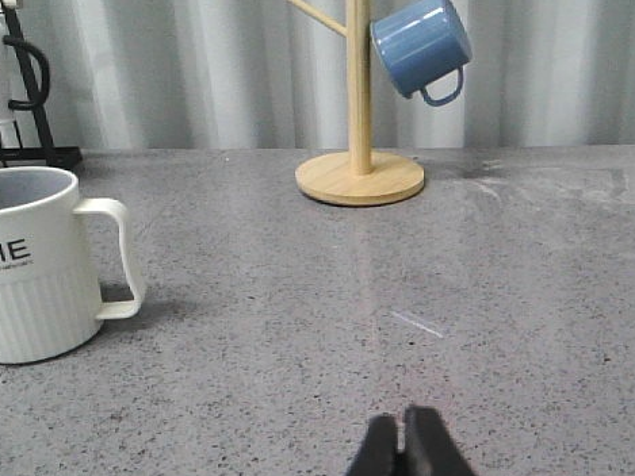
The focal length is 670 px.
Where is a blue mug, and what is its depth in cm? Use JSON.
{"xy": [421, 41], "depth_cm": 56.3}
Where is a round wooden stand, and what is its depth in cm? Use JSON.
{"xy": [325, 179], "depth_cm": 64.1}
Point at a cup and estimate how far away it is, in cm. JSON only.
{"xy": [37, 307], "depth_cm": 38.0}
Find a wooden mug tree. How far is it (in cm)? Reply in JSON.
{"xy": [362, 176], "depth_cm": 64.7}
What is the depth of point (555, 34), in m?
0.75
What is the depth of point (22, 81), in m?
0.64
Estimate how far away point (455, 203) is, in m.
0.62
